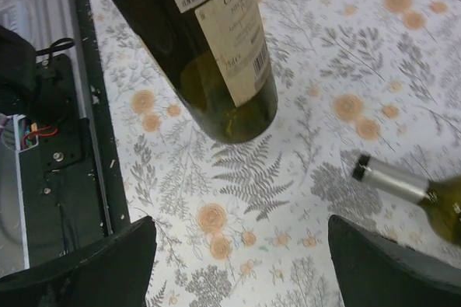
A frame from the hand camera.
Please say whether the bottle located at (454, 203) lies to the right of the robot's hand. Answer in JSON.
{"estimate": true}
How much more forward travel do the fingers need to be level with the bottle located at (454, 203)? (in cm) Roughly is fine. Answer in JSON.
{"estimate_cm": 9}
